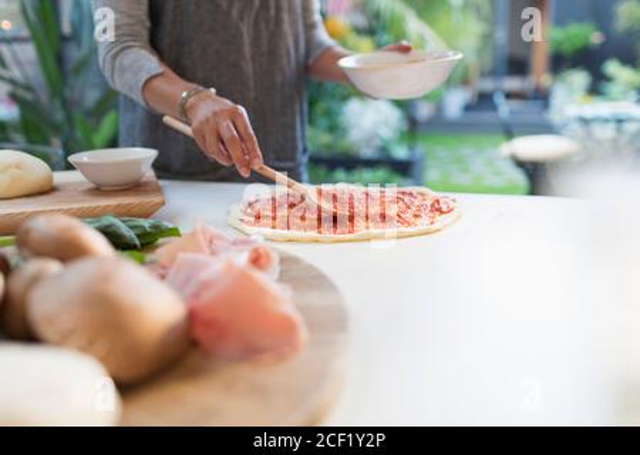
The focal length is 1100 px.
Query: How far are the wooden spoon seen at <266, 172> and the pizza dough seen at <344, 236> from each other, in centimeters? Round it.
Result: 14 centimeters
Query: The small white bowl seen at <400, 73>: how long, in centimeters? Round it.
Result: 15 centimeters
Query: What distance is the wooden spoon seen at <266, 172> from the camera at, in centimeters? Round it.
Result: 145 centimeters
Query: The pizza dough seen at <344, 236>, length end to end, in centimeters? Round it.
Result: 30 centimeters
Query: I'd like the real length of the wooden spoon seen at <266, 172>, please. Answer in centimeters. Round it.
Result: 27 centimeters
